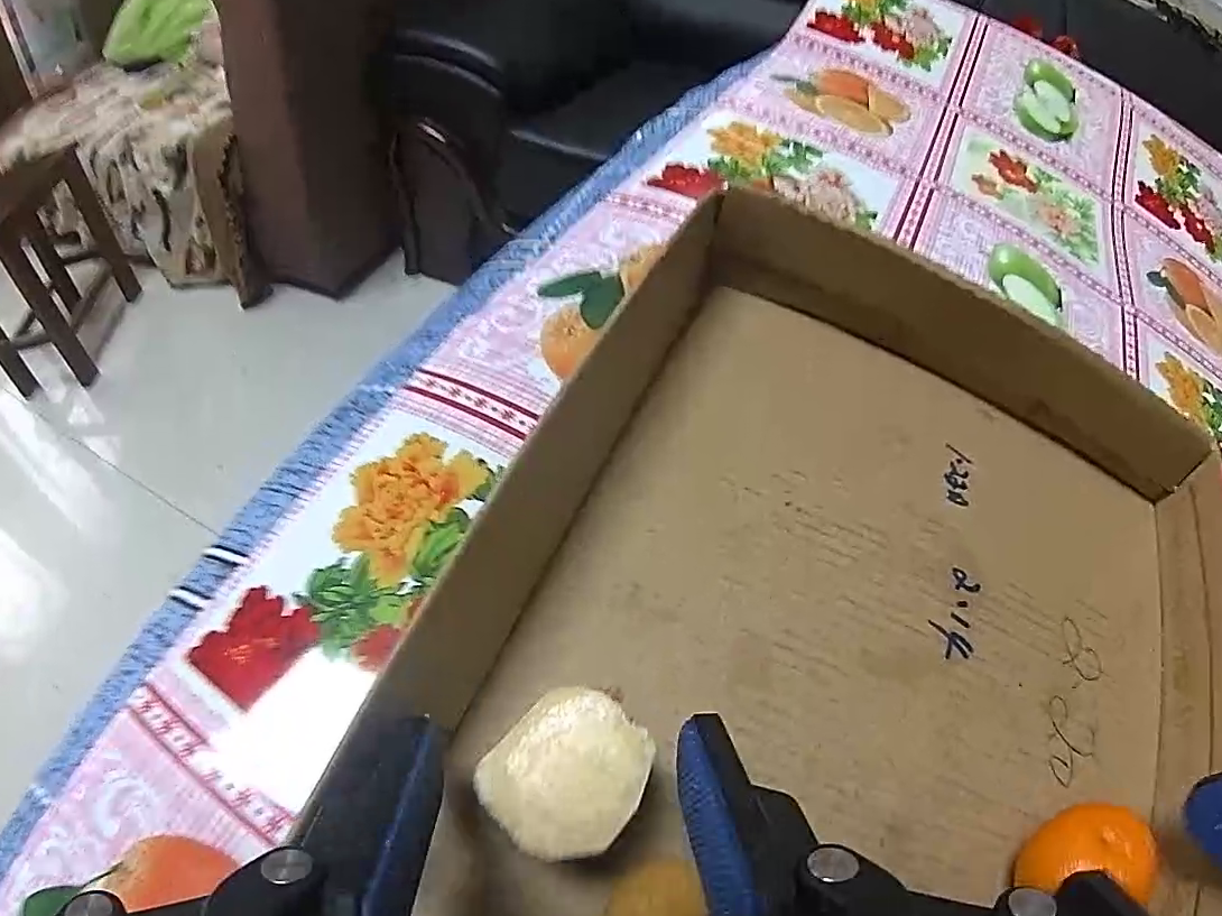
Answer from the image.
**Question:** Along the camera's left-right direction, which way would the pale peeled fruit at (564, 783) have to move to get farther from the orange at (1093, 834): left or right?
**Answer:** left

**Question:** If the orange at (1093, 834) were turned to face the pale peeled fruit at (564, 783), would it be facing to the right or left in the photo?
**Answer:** left

